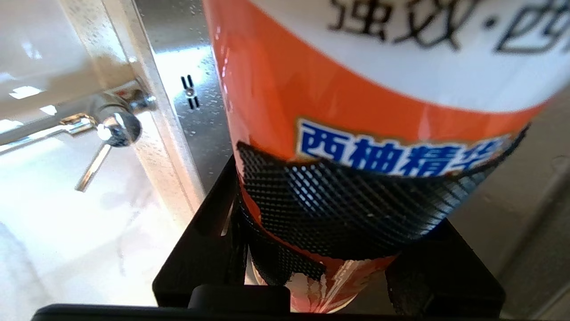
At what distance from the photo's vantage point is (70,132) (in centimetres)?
35.2

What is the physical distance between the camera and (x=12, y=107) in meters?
0.361

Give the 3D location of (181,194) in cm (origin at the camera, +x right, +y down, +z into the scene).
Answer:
(-21.9, 6.4, 60.4)

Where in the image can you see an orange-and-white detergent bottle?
(356, 112)

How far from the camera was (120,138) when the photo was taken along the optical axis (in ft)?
1.100

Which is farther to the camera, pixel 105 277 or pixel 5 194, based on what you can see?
pixel 105 277

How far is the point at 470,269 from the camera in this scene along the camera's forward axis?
78mm

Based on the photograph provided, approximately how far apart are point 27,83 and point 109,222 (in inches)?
10.74

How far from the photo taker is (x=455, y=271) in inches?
3.05

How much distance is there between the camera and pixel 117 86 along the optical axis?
1.342 feet

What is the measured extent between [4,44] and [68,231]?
0.996 feet

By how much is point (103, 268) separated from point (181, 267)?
2.049ft

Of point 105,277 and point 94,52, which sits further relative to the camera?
point 105,277

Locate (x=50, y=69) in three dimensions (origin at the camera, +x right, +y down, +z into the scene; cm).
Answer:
(-30.7, -12.2, 37.0)

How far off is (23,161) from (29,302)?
0.923 ft

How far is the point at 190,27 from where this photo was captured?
1.167ft

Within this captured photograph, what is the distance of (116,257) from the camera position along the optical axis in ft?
1.900

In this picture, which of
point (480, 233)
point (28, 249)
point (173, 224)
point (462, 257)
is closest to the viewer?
point (462, 257)
